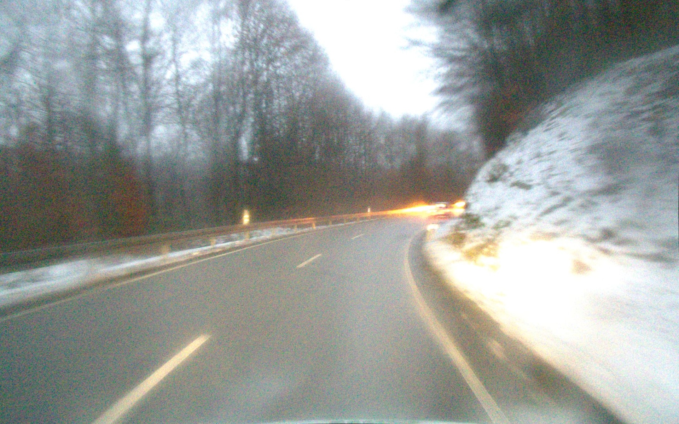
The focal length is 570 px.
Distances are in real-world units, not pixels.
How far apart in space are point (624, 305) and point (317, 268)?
8.30 metres

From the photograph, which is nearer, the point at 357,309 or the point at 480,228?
the point at 357,309

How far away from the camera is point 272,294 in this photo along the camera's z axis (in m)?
10.3

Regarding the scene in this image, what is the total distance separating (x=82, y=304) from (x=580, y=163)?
31.9 feet

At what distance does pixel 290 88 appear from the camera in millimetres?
34050

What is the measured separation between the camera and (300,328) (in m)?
7.40

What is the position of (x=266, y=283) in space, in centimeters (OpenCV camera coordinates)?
(-158, 144, 1145)

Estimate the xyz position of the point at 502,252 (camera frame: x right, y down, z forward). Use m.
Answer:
(3.07, 0.82, 11.16)

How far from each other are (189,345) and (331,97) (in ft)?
114

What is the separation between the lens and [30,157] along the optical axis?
57.4 ft

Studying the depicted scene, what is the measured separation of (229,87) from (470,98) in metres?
13.2

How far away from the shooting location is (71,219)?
60.8 feet

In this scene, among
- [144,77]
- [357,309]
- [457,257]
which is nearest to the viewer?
[357,309]

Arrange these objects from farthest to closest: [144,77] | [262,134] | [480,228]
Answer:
[262,134]
[144,77]
[480,228]

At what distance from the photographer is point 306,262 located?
1565cm

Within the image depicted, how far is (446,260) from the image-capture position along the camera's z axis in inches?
582

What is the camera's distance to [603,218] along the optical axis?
10326mm

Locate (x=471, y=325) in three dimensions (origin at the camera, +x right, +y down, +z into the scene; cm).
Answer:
(172, 151, 771)

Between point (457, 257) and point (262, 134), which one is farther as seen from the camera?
point (262, 134)

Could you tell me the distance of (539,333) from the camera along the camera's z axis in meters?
6.51

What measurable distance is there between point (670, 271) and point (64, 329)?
8456mm

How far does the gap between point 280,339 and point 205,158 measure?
86.3 ft

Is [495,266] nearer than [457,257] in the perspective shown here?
Yes
